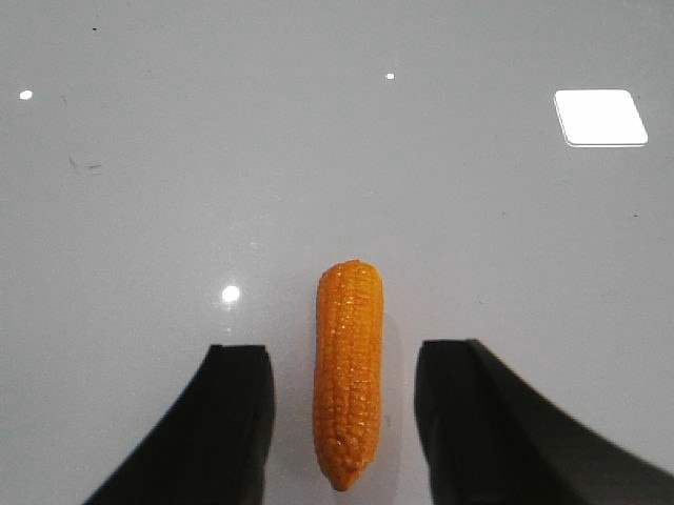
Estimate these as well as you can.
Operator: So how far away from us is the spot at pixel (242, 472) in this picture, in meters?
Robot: 0.077
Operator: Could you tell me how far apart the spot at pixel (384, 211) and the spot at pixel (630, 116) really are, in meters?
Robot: 0.245
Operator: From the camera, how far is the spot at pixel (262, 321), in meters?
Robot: 0.363
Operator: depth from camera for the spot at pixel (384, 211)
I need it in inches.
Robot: 16.4
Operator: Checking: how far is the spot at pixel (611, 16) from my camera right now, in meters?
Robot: 0.558
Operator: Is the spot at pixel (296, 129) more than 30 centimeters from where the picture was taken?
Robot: Yes
